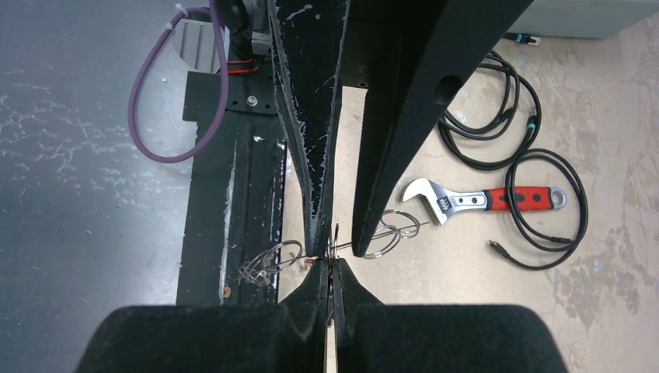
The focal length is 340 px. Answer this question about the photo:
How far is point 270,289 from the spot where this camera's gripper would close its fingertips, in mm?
279

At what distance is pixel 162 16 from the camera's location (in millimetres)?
431

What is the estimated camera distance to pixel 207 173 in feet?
1.34

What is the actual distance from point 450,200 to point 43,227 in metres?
0.48

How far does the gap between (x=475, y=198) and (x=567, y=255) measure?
0.545ft

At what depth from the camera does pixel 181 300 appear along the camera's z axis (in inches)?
14.84

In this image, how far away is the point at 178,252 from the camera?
0.39 m

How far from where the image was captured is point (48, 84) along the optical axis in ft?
1.28

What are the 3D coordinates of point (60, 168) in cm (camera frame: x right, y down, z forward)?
(-31.1, -2.5, 37.7)

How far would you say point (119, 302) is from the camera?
1.197 ft

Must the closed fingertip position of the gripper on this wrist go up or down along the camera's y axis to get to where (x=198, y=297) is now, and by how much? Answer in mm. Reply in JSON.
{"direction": "down", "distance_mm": 94}

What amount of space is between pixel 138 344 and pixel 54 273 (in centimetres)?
43.9

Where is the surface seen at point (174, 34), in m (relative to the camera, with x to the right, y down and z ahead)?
(-0.207, -0.200, 0.429)

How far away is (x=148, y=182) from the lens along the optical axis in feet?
1.29

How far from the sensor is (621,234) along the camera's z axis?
51.1 centimetres

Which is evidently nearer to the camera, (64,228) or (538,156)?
(64,228)

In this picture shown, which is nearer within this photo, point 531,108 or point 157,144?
point 157,144

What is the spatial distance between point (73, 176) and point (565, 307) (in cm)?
65.4

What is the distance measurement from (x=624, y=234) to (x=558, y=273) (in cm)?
13.9

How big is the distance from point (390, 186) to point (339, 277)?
0.04m

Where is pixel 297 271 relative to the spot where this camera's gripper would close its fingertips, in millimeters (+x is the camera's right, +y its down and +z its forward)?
(-45, 73, 265)

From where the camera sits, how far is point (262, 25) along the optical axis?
1.110ft

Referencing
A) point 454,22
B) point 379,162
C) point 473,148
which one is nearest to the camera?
point 454,22

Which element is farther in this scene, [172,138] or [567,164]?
[567,164]

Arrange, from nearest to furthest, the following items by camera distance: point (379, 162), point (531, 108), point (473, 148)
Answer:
point (379, 162)
point (473, 148)
point (531, 108)

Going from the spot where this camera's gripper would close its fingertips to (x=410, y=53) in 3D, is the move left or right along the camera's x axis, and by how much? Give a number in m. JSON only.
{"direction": "right", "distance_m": 0.023}

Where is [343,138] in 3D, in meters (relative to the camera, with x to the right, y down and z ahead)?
(0.010, -0.070, 0.454)
